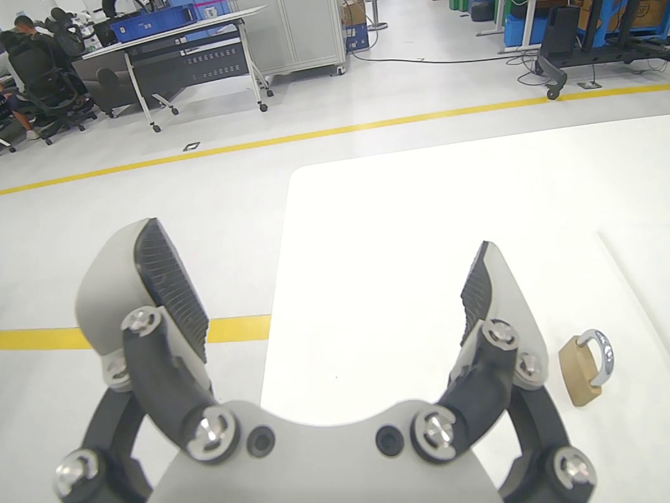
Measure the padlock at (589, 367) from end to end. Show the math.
Physical size ~ 4.3 cm
Edge pixels: (578, 336), (599, 395)
Size in pixels = sqrt((599 - 578)**2 + (395 - 336)**2) = 63 px
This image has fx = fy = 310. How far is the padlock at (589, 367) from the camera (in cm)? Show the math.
Depth = focal length * physical size / size in pixels = 310 * 4.3 / 63 = 21.2 cm
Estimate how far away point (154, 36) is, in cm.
226.0
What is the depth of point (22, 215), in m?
2.141
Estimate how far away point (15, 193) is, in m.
2.430
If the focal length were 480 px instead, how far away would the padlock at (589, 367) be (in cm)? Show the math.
Depth = focal length * physical size / size in pixels = 480 * 4.3 / 63 = 32.8 cm
